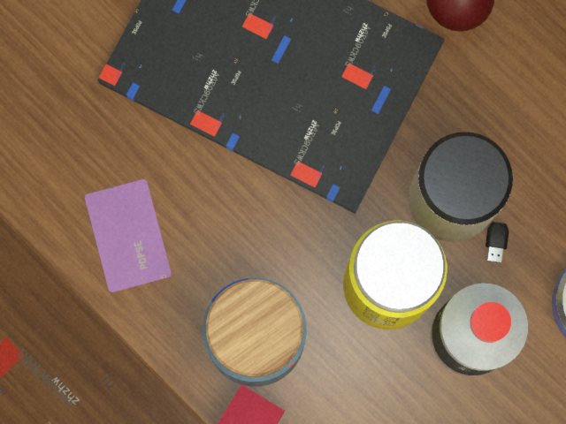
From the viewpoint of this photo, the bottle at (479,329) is 1.33 m away.
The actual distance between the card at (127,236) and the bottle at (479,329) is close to 0.32 m.
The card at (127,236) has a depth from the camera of 1.48 m.
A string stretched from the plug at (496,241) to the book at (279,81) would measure 0.23 m.
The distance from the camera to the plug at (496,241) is 1.48 m.
